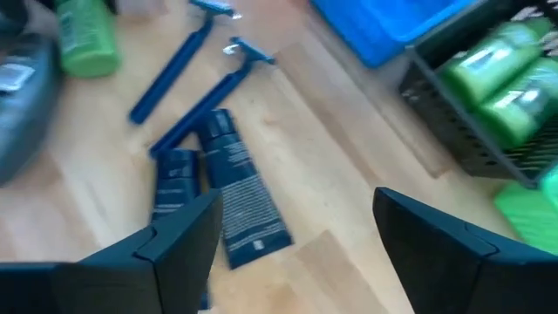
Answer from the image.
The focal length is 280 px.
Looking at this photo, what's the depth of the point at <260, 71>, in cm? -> 22.8 cm
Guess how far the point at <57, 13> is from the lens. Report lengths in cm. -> 20.8 cm
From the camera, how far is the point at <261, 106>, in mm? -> 220 mm
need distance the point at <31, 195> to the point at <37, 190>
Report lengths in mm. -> 5 mm
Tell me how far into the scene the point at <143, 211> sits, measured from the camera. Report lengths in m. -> 0.196 m
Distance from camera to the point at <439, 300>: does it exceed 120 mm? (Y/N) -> N
